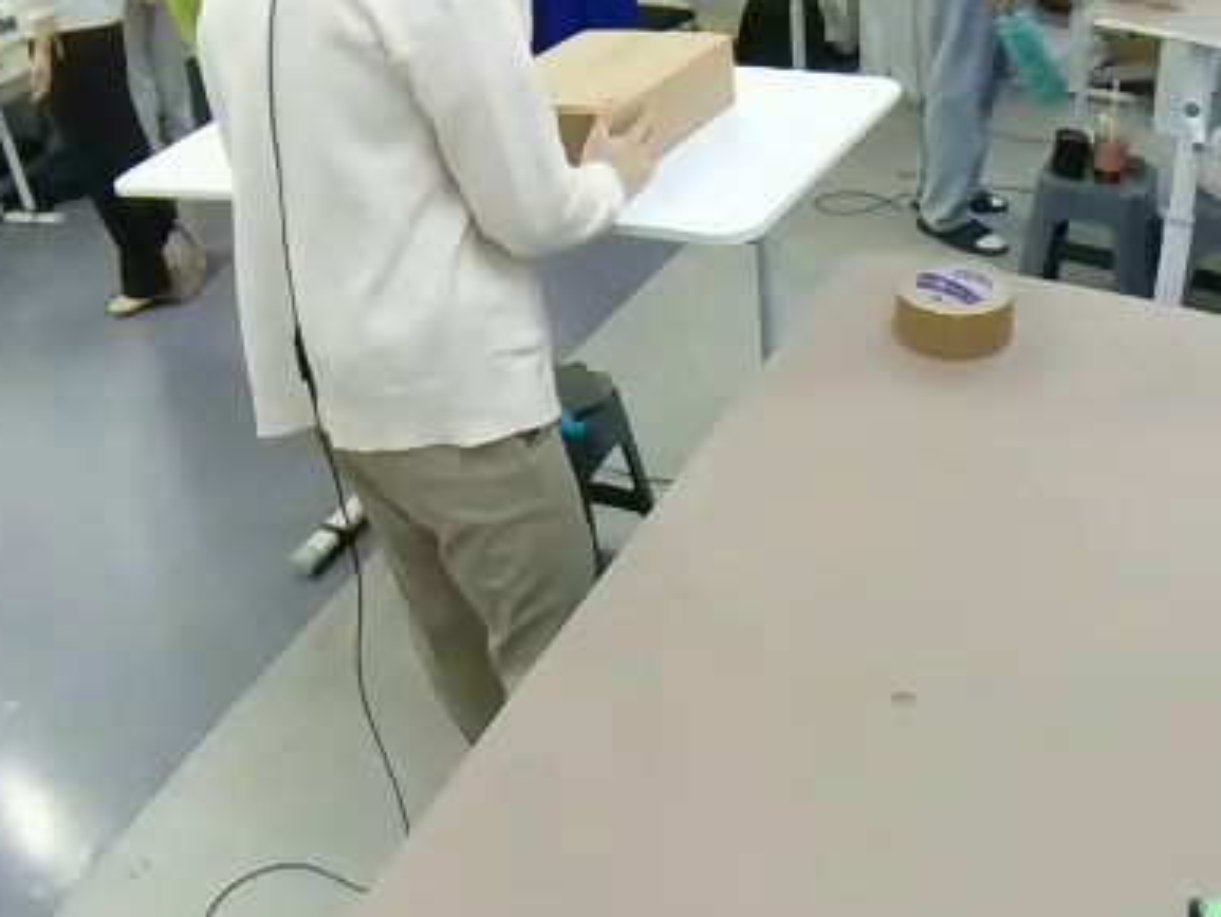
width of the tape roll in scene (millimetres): 107
